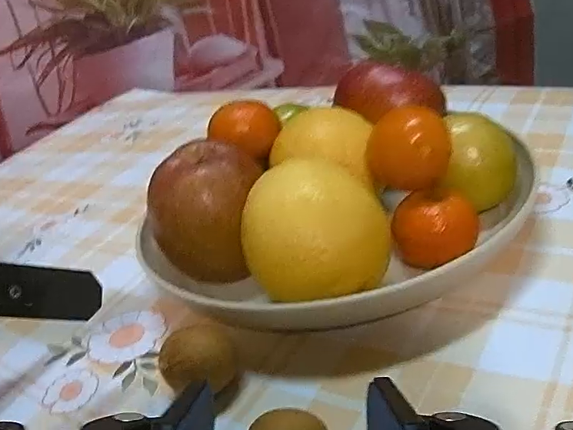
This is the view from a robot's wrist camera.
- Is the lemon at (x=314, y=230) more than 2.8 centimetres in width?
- Yes
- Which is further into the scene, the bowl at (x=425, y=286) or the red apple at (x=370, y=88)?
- The red apple
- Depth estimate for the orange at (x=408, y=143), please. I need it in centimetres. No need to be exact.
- 22 centimetres
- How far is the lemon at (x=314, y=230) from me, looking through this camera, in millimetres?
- 201 millimetres
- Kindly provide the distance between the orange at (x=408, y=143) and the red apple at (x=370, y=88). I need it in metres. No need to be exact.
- 0.08 metres
